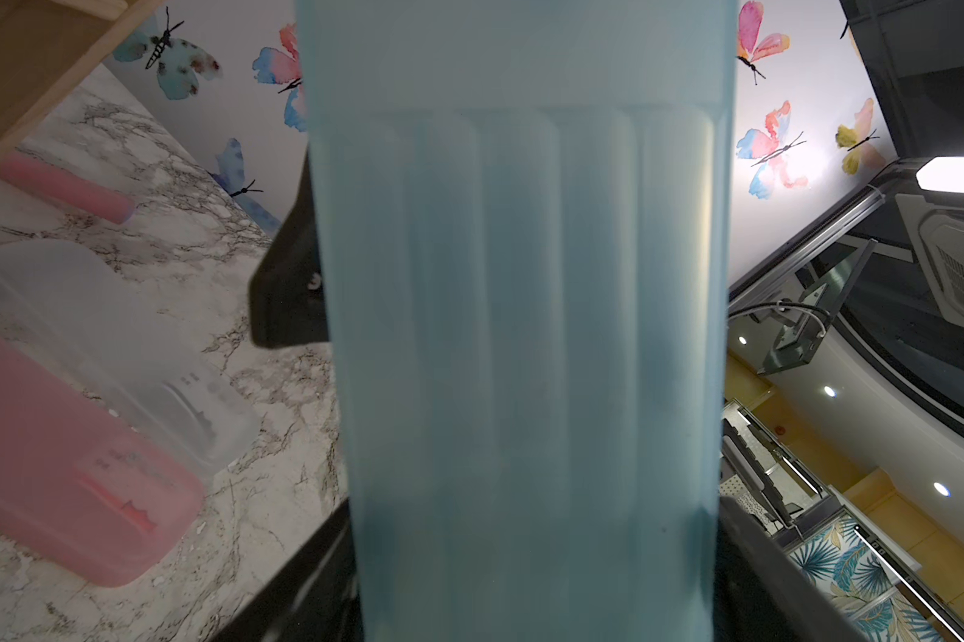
> I want to know the distance between the gripper fingertips and the pink case at <53, 473>. [centimetres] Roughly is fine. Tell me briefly.
approx 34 cm
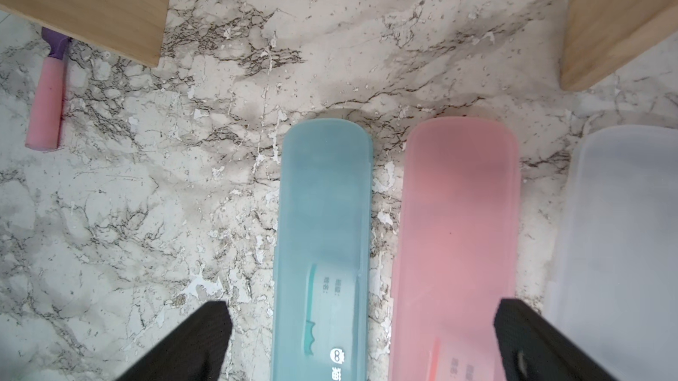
> I want to know the distance between the gripper fingertips and the teal pencil case at <322, 251>. [centimetres] Roughly is fine. Tell me briefly.
approx 13 cm
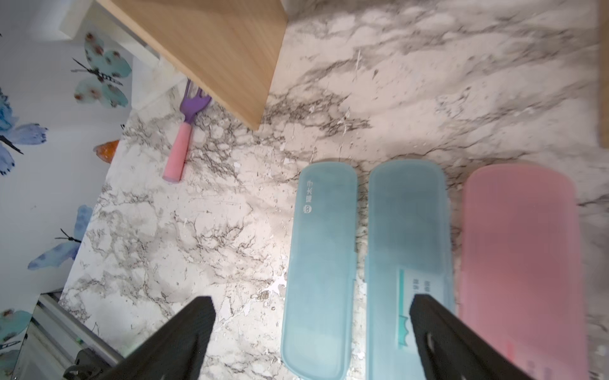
> I want to know the distance between the gripper fingertips and the pink case at <521, 307>. [centimetres] Roughly is fine. Tell me briefly.
approx 19 cm
